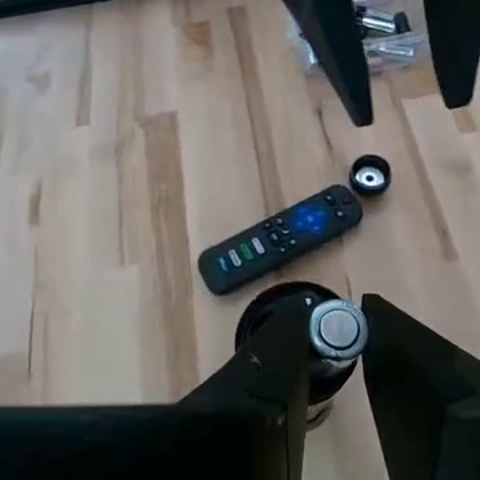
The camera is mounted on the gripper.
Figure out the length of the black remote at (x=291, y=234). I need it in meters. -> 0.14 m
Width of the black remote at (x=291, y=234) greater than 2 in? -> no
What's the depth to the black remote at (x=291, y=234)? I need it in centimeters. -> 35 cm
